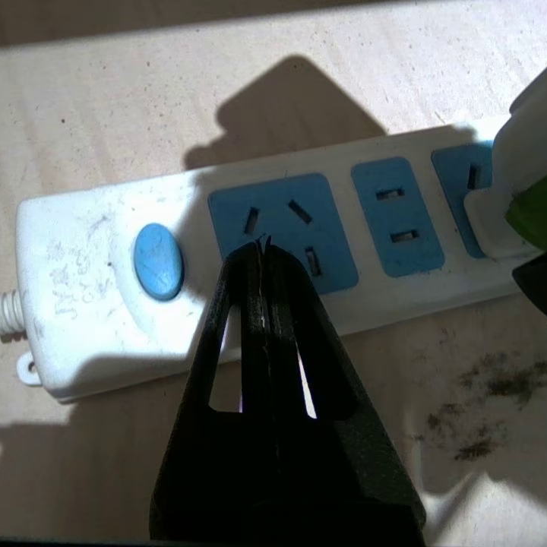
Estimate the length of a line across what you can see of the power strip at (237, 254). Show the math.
Actual size ≈ 13.8 cm
Edge pixels: (22, 306), (494, 193)
Size in the image = √((494 − 22)² + (306 − 193)²) = 485 px
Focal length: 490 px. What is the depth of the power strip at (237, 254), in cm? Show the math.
Depth = focal length × actual size / size in the image = 490 × 13.8 / 485 = 13.9 cm
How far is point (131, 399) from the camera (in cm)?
15.6
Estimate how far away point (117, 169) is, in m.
0.178
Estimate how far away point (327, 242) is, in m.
0.141
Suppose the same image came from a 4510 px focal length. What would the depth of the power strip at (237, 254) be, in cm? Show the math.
Depth = focal length × actual size / size in the image = 4510 × 13.8 / 485 = 128.3 cm
